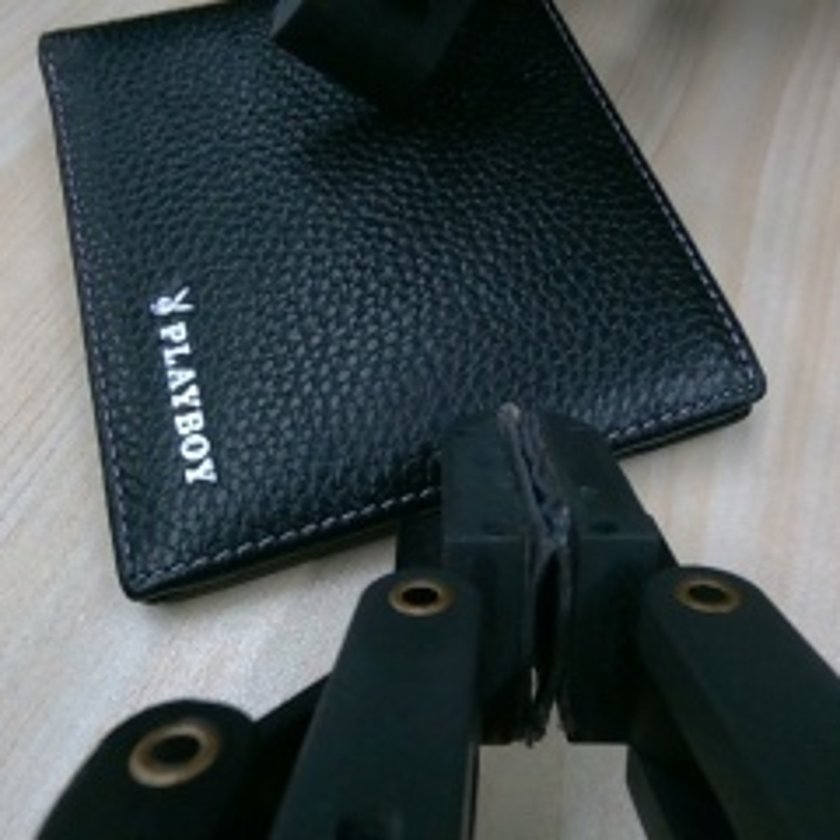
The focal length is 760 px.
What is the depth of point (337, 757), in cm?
5.1
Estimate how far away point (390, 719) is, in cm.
5.4
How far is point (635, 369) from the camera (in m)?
0.11
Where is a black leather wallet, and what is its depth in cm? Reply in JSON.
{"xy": [365, 271], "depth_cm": 12.1}
